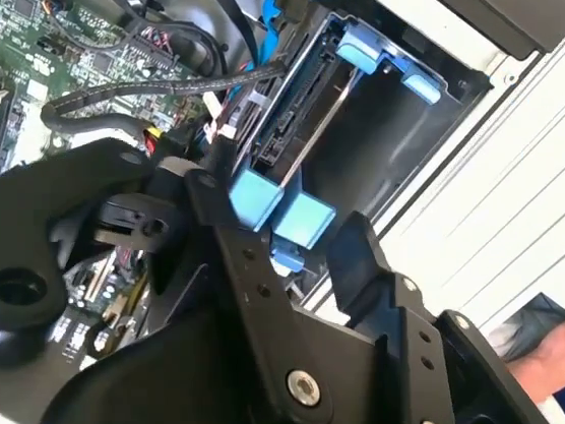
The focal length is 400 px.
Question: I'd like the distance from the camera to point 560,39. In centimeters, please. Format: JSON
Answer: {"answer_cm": 14.3}

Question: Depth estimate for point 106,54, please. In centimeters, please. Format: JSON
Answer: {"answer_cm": 28.9}

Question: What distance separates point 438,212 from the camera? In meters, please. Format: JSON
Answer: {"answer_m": 0.375}

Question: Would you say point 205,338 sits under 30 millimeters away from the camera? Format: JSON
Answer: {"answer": false}

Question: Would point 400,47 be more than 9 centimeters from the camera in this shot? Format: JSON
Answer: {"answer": true}

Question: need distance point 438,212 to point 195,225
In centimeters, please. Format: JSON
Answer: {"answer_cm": 32.3}

